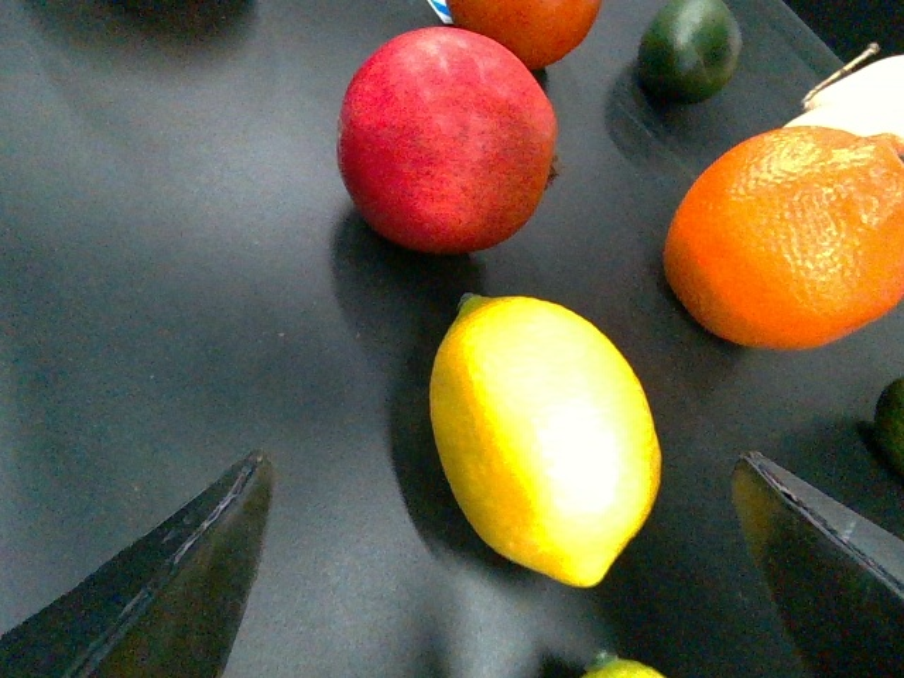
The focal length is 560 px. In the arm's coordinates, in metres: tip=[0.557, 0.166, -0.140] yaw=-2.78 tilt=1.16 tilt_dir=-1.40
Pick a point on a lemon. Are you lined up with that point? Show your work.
Lemon: pixel (543, 438)
Spot straight below the gripper: (367, 565)
Error right in the picture ≈ 0.027 m
Error up in the picture ≈ 0.022 m
Picture right, in the arm's axes = (cos(yaw), sin(yaw)) = (cos(-2.78), sin(-2.78)) = (-0.935, -0.354)
Picture up, in the arm's axes = (-sin(yaw), cos(yaw)) = (0.354, -0.935)
Move = error right * picture right + error up * picture up = 0.027 * (-0.935, -0.354) + 0.022 * (0.354, -0.935) = (-0.017, -0.030) m
Goal = tip + move = (0.557, 0.166) + (-0.017, -0.030) = (0.540, 0.136) m
Distance to move = sqrt((-0.017)^2 + (-0.030)^2) = 0.034 m
Lined up (within 0.02 m)? 0.034 >= 0.02, so no
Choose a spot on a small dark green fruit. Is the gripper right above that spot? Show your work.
Small dark green fruit: pixel (688, 44)
Spot straight below the gripper: (367, 565)
Error right in the picture ≈ 0.140 m
Error up in the picture ≈ 0.280 m
Picture right, in the arm's axes = (cos(yaw), sin(yaw)) = (cos(-2.78), sin(-2.78)) = (-0.935, -0.354)
Picture up, in the arm's axes = (-sin(yaw), cos(yaw)) = (0.354, -0.935)
Move = error right * picture right + error up * picture up = 0.140 * (-0.935, -0.354) + 0.280 * (0.354, -0.935) = (-0.032, -0.311) m
Goal = tip + move = (0.557, 0.166) + (-0.032, -0.311) = (0.525, -0.145) m
Distance to move = sqrt((-0.032)^2 + (-0.311)^2) = 0.313 m
Lined up (within 0.02 m)? 0.313 >= 0.02, so no
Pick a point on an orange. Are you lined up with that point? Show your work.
Orange: pixel (793, 233)
Spot straight below the gripper: (367, 565)
Error right in the picture ≈ 0.127 m
Error up in the picture ≈ 0.113 m
Picture right, in the arm's axes = (cos(yaw), sin(yaw)) = (cos(-2.78), sin(-2.78)) = (-0.935, -0.354)
Picture up, in the arm's axes = (-sin(yaw), cos(yaw)) = (0.354, -0.935)
Move = error right * picture right + error up * picture up = 0.127 * (-0.935, -0.354) + 0.113 * (0.354, -0.935) = (-0.079, -0.151) m
Goal = tip + move = (0.557, 0.166) + (-0.079, -0.151) = (0.478, 0.015) m
Distance to move = sqrt((-0.079)^2 + (-0.151)^2) = 0.170 m
Lined up (within 0.02 m)? 0.170 >= 0.02, so no
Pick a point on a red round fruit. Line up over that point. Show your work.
Red round fruit: pixel (444, 134)
Spot straight below the gripper: (367, 565)
Error right in the picture ≈ -0.007 m, ignoring height (the point only appears right of the landing spot because of the viewpoint)
Error up in the picture ≈ 0.108 m
Picture right, in the arm's axes = (cos(yaw), sin(yaw)) = (cos(-2.78), sin(-2.78)) = (-0.935, -0.354)
Picture up, in the arm's axes = (-sin(yaw), cos(yaw)) = (0.354, -0.935)
Move = error right * picture right + error up * picture up = -0.007 * (-0.935, -0.354) + 0.108 * (0.354, -0.935) = (0.045, -0.099) m
Goal = tip + move = (0.557, 0.166) + (0.045, -0.099) = (0.602, 0.067) m
Distance to move = sqrt(0.045^2 + (-0.099)^2) = 0.109 m
Already lined up (within 0.02 m)? 0.109 >= 0.02, so no
